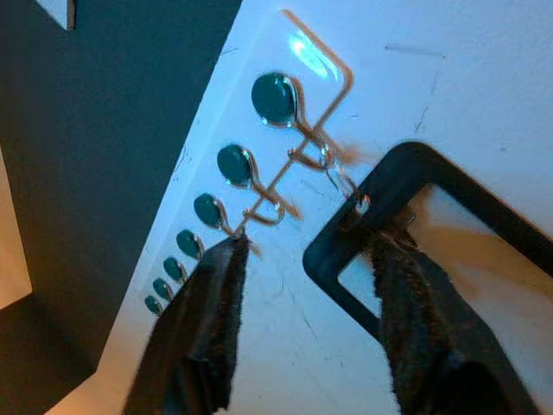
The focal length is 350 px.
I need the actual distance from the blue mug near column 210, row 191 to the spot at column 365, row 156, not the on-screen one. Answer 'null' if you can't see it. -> null
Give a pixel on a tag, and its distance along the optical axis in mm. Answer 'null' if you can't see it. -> column 458, row 181, 107mm
